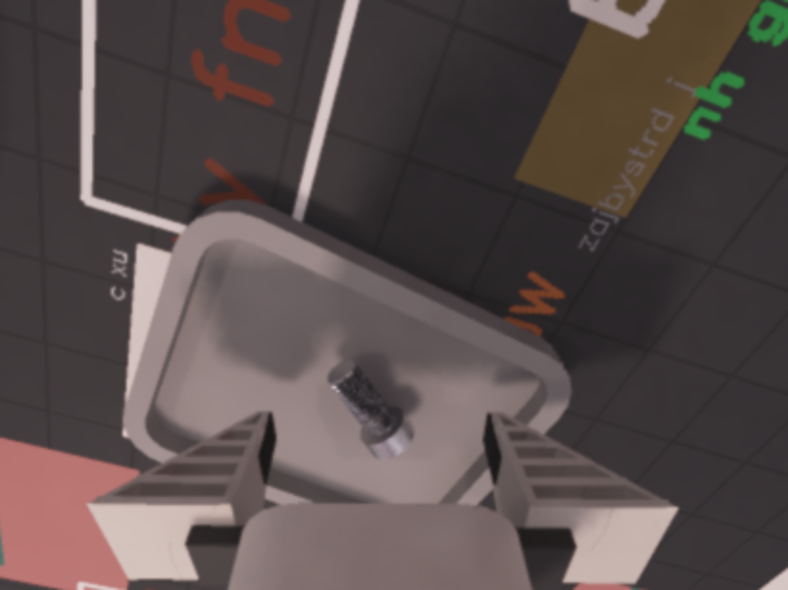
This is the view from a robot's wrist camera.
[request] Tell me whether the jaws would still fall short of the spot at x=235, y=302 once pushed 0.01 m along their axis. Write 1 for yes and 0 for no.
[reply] 1
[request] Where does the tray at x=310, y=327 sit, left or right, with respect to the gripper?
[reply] Left.
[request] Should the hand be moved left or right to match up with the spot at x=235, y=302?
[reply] Left.
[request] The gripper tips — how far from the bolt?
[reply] 0.006 m.
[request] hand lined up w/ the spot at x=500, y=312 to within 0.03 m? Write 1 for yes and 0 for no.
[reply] 0
